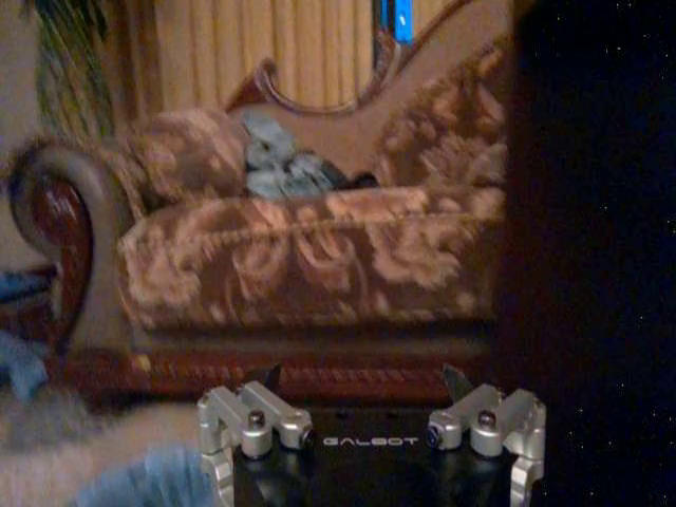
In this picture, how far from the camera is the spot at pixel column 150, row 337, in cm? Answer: 95.6 centimeters
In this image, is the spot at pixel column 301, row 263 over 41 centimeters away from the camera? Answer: yes
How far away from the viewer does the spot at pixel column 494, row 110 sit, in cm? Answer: 133.4 centimeters
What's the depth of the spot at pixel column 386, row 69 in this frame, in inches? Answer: 66.2 inches
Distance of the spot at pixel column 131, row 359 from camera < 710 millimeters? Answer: no
